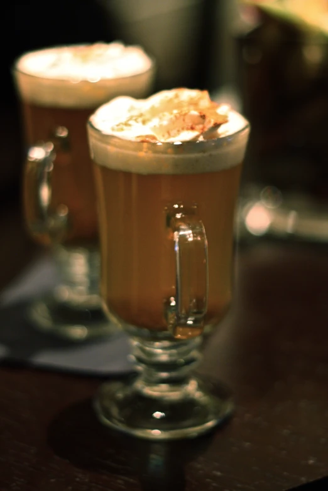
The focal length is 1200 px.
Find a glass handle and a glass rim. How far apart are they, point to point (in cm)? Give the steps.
Glass handle: pixel (189, 276), depth ≈ 55.4 cm
Glass rim: pixel (167, 145), depth ≈ 55.8 cm
Offset in the image plane ≈ 6.2 cm
Depth offset = 55.8 - 55.4 = 0.4 cm
Straight-line distance = sqrt(offset in the image plane^2 + depth offset^2) = sqrt(6.2^2 + 0.4^2) = 6.2 cm
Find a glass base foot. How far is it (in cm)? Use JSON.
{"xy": [163, 408], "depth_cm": 61.8}
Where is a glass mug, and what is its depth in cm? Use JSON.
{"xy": [166, 271], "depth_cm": 58.6}
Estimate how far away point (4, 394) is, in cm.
62.4
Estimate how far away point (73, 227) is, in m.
0.720
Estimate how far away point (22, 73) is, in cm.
69.2
